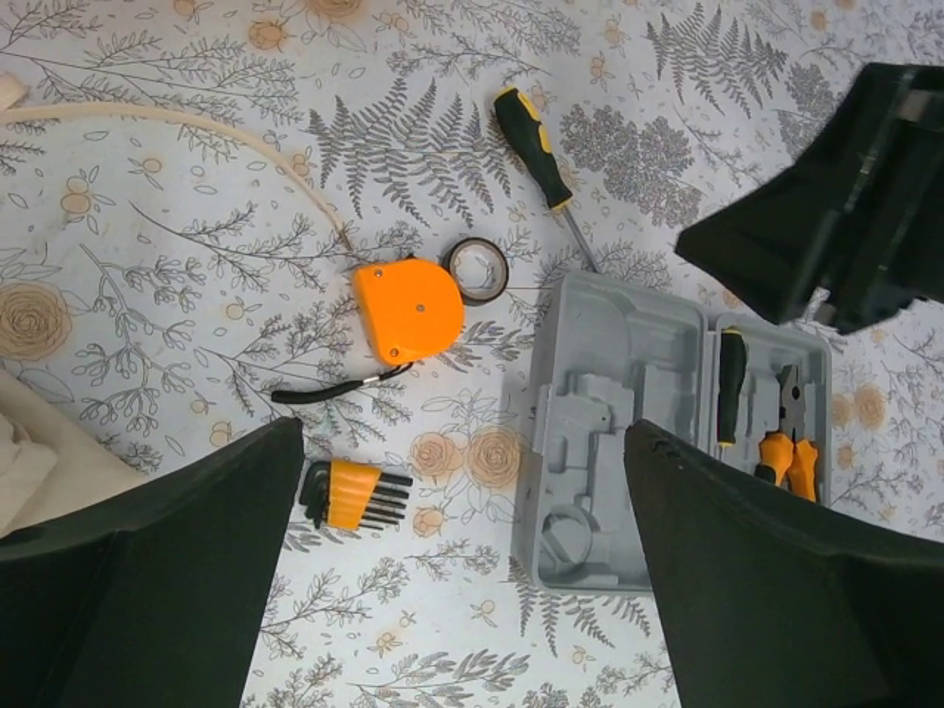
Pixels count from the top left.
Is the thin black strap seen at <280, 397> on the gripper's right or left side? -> Left!
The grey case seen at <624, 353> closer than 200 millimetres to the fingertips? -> No.
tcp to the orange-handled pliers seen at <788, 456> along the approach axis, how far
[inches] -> 5.2 inches or so.
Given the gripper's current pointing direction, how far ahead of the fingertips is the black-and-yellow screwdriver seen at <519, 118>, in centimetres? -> 27.5 centimetres ahead.
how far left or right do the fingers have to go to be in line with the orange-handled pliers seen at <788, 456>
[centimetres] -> My estimate is 23.4 centimetres right.
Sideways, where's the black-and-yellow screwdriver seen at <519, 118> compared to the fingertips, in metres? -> Around 0.033 metres right.
